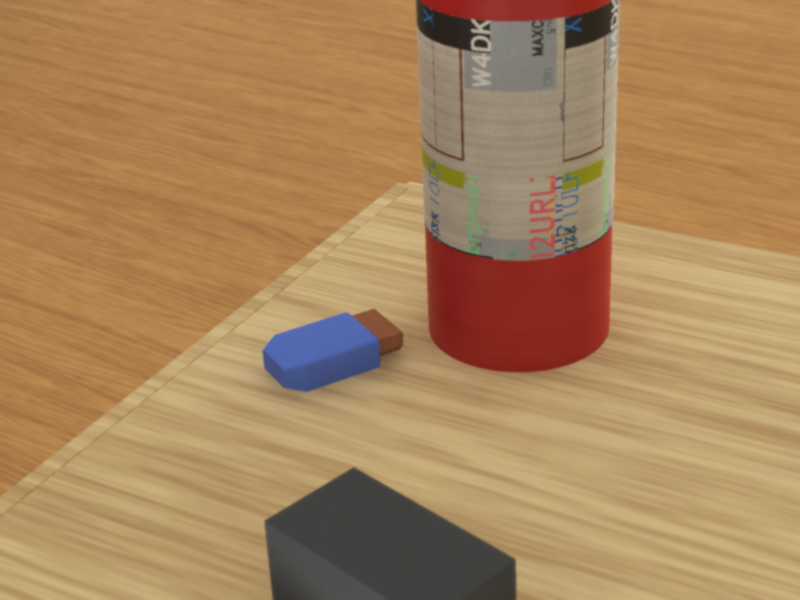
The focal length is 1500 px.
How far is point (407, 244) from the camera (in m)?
0.554
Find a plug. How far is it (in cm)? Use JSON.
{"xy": [330, 349], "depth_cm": 46.9}
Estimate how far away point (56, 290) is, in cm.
290.3
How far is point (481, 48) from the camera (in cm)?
42.4
